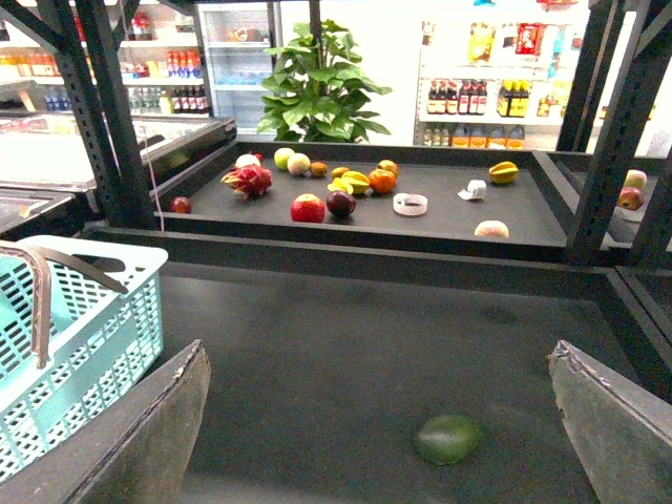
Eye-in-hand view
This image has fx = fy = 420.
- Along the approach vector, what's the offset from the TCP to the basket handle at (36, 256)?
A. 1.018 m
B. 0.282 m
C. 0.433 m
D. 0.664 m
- B.
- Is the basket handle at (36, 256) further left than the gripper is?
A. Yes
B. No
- A.
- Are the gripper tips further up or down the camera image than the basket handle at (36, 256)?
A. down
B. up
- A.
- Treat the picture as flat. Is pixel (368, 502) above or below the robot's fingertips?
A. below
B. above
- A.
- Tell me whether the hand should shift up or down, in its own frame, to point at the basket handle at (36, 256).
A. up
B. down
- B.
